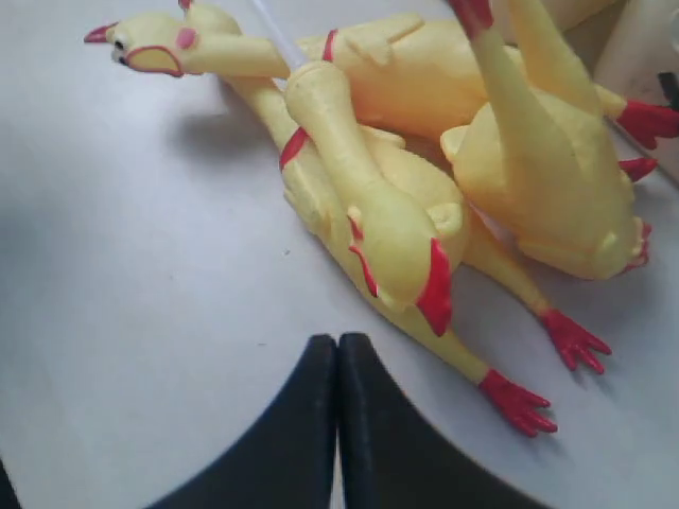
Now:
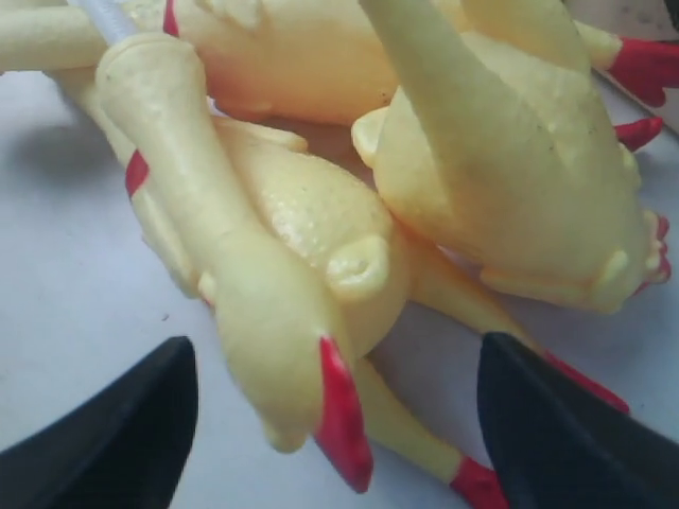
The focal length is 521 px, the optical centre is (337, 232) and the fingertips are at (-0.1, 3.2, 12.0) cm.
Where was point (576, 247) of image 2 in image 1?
[584, 224]
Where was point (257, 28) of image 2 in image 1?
[386, 66]
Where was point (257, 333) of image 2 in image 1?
[393, 234]
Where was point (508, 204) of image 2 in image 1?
[544, 186]
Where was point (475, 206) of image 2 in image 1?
[524, 185]
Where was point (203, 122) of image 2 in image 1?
[353, 118]
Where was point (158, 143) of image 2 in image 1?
[326, 127]
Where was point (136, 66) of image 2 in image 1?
[316, 80]
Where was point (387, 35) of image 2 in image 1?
[490, 77]
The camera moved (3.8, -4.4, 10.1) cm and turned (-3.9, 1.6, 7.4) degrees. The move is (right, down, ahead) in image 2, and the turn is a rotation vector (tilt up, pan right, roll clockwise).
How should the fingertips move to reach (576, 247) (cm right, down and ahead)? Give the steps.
Match in image 1: (584, 224)
Lens distortion: small
Corrected for the turn = (584, 224) rotated by (3.9, -1.6, -7.4) degrees = (562, 158)
Shift in y = 158 - 247 = -89 px
Pixels from centre = 158 - 232 = -74 px
Depth = (focal length × move down - pixels from centre × move ahead) / shift = (521 × (-4.4) - (-74) × 10.1) / (-89) = (-2292.4 - (-747.4)) / (-89) = -1545 / (-89) = 17.4 cm
Right of the camera = (x - centre x) × depth / focal length = (576 - 337) × 17.4 / 521 = 8.0 cm
Down from the camera = (y - centre y) × depth / focal length = (247 - 232) × 17.4 / 521 = 0.5 cm
From the fingertips = (right, down, depth) - fingertips = (8.0, 0.5, 17.4) - (-0.1, 3.2, 12.0) = (8.1, -2.7, 5.4) cm
Is that point where the fingertips would close? no
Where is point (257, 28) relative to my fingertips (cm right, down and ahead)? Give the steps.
Match in image 1: (386, 66)
Lens distortion: small
Corrected for the turn = (386, 66) rotated by (3.9, -1.6, -7.4) degrees = (348, 22)
Shift in x = 348 - 257 = 91 px
Pixels from centre = 348 - 337 = 11 px
Depth = (focal length × move right - pixels from centre × move ahead) / shift = (521 × 3.8 - 11 × 10.1) / 91 = (1979.8 - 111.1) / 91 = 1868.7 / 91 = 20.5 cm
Right of the camera = (x - centre x) × depth / focal length = (257 - 337) × 20.5 / 521 = -3.1 cm
Down from the camera = (y - centre y) × depth / focal length = (28 - 232) × 20.5 / 521 = -8.0 cm
From the fingertips = (right, down, depth) - fingertips = (-3.1, -8.0, 20.5) - (-0.1, 3.2, 12.0) = (-3.0, -11.2, 8.5) cm
Is that point where the fingertips would close? no
